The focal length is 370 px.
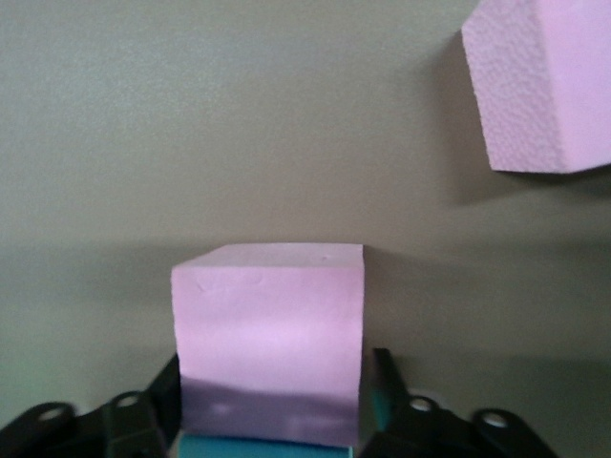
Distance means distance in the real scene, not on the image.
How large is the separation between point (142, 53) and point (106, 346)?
0.150 metres

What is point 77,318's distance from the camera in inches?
7.78

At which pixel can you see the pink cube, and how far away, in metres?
(270, 330), 0.119 metres

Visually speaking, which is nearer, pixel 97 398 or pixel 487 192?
pixel 487 192

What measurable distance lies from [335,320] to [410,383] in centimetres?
8.4

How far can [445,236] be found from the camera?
16.0 centimetres

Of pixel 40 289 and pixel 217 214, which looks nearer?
pixel 217 214

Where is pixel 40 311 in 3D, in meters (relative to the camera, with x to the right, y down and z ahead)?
(-0.147, 0.043, 0.201)

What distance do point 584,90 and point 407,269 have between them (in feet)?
0.306

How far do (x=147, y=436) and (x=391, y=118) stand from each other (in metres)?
0.138

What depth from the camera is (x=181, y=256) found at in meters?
0.181

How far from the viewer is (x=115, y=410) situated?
0.105m

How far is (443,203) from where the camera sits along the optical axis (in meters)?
0.158

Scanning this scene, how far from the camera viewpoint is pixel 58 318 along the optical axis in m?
0.200

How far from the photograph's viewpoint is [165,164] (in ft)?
0.571

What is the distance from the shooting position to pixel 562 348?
16.1 centimetres

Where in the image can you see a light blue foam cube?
(268, 447)

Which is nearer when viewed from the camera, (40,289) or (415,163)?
(415,163)

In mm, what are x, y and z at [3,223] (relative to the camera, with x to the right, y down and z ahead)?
(-161, -5, 194)
